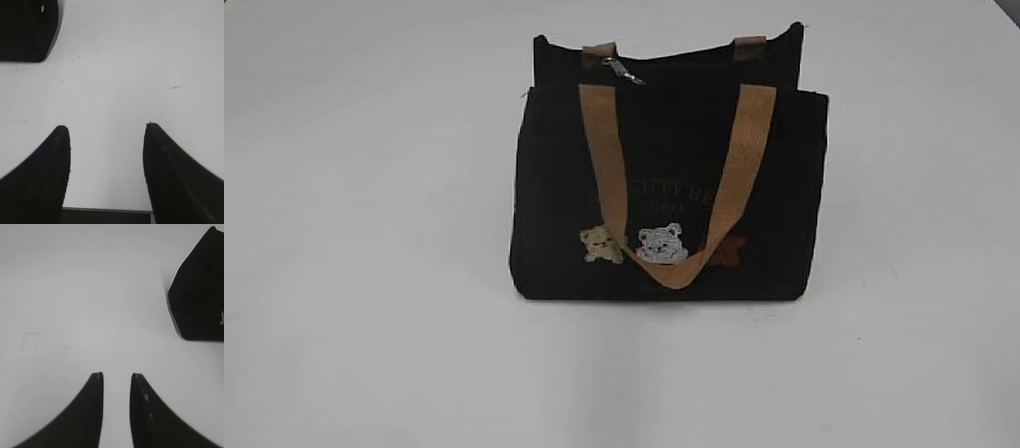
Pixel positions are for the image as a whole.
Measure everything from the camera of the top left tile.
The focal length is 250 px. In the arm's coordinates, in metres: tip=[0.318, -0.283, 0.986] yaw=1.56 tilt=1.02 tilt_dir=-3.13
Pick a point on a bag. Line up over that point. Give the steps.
Bag: pixel (11, 20)
Spot straight below the gripper: (112, 215)
Error right in the picture ≈ -0.140 m
Error up in the picture ≈ 0.247 m
Picture right, in the arm's axes = (cos(yaw), sin(yaw)) = (cos(1.56), sin(1.56)) = (0.011, 1.000)
Picture up, in the arm's axes = (-sin(yaw), cos(yaw)) = (-1.000, 0.011)
Move = error right * picture right + error up * picture up = -0.140 * (0.011, 1.000) + 0.247 * (-1.000, 0.011) = (-0.249, -0.137) m
Goal = tip + move = (0.318, -0.283) + (-0.249, -0.137) = (0.069, -0.420) m
Length of the move = sqrt((-0.249)^2 + (-0.137)^2) = 0.284 m
Lined up already (within 0.02 m)? 0.284 >= 0.02, so no
